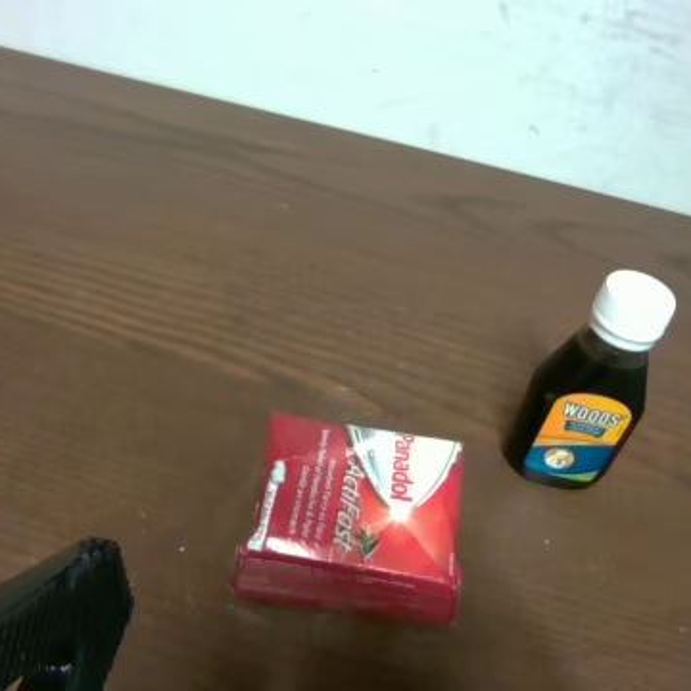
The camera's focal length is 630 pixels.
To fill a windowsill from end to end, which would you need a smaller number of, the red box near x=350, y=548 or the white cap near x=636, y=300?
the red box

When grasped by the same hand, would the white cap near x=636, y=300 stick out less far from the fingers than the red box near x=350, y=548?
yes

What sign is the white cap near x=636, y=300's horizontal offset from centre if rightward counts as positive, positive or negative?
positive

